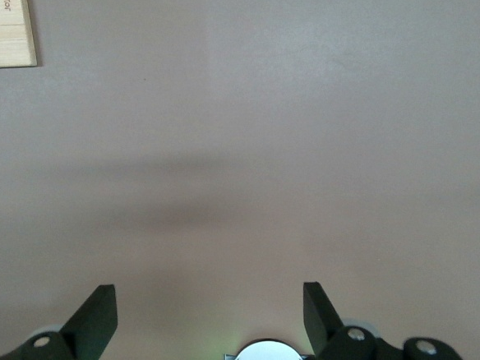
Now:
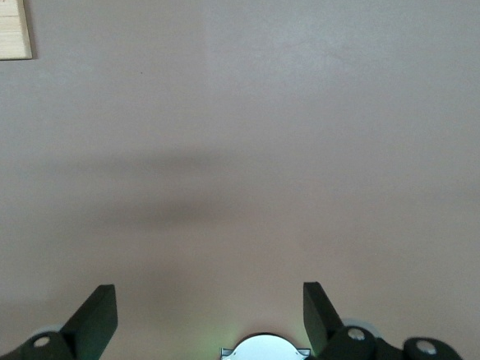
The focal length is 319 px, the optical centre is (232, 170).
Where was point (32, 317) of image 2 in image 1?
[35, 322]
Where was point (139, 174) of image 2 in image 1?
[142, 180]
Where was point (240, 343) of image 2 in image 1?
[243, 350]
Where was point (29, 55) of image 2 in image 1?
[34, 62]
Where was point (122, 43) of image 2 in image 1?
[125, 50]
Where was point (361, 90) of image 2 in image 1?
[363, 96]
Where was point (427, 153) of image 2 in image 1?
[430, 158]
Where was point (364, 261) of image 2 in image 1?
[367, 267]
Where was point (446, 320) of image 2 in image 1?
[451, 326]
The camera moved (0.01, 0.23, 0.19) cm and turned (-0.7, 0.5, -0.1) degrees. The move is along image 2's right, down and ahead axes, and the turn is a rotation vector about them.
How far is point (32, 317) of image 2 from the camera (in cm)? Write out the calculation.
Match in image 1: (35, 322)
Lens distortion: small
Corrected for the turn = (35, 322) rotated by (0.7, -0.5, 0.1) degrees = (32, 318)
Shift in y = 318 - 317 = 1 px, too small to triangulate
Depth by eye ~ 67.5 cm
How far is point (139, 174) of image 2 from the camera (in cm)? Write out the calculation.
Match in image 1: (142, 180)
Lens distortion: small
Corrected for the turn = (142, 180) rotated by (0.7, -0.5, 0.1) degrees = (139, 176)
Shift in y = 176 - 174 = 2 px, too small to triangulate
Depth by eye ~ 58.8 cm
